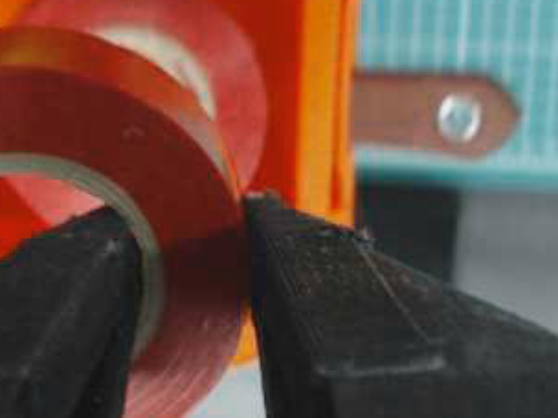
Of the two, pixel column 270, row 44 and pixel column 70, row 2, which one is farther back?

pixel column 270, row 44

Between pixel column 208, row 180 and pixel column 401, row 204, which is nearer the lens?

pixel column 208, row 180

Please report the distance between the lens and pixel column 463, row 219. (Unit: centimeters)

53.0

